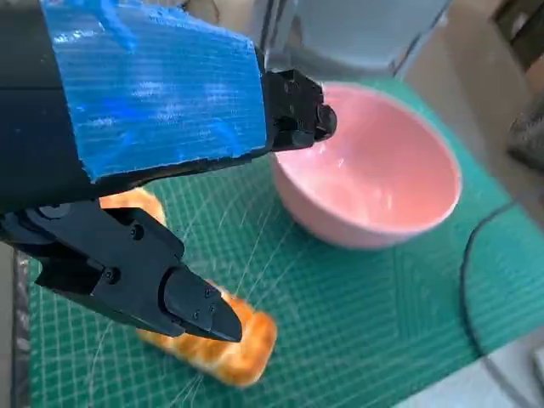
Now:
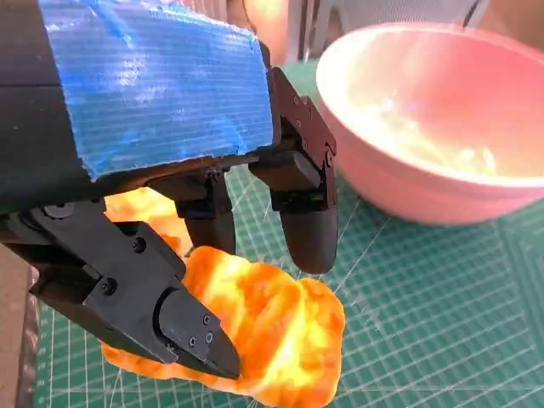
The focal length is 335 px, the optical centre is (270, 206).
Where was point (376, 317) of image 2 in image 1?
[295, 311]
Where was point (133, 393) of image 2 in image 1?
[111, 360]
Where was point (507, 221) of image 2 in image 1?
[398, 246]
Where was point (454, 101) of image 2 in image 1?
[371, 149]
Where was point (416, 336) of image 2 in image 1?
[321, 324]
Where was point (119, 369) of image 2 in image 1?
[99, 344]
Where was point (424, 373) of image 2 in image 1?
[323, 350]
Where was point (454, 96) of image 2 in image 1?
[372, 145]
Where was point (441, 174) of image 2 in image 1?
[344, 218]
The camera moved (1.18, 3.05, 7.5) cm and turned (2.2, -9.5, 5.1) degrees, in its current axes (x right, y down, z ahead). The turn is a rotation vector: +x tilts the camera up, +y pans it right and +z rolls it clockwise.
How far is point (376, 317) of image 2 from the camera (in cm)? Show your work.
In image 1: (295, 311)
Lens distortion: small
Without the rotation = (295, 311) rotated by (-2.2, 9.5, -5.1) degrees = (363, 323)
Disparity in x = 363 - 376 = -13 px
Pixels from centre = 363 - 270 = 93 px
Depth = (focal length * move right - pixels from centre * move ahead) / disparity = (335 * 1.18 - 93 * 7.5) / (-13) = (395.3 - 697.5) / (-13) = -302.2 / (-13) = 23.2 cm
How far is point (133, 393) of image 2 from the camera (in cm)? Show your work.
In image 1: (111, 360)
Lens distortion: small
Without the rotation = (111, 360) rotated by (-2.2, 9.5, -5.1) degrees = (186, 377)
Disparity in x = 186 - 133 = 53 px
Pixels from centre = 186 - 270 = -84 px
Depth = (focal length * move right - pixels from centre * move ahead) / disparity = (335 * 1.18 - (-84) * 7.5) / 53 = (395.3 - (-630)) / 53 = 1025.3 / 53 = 19.3 cm
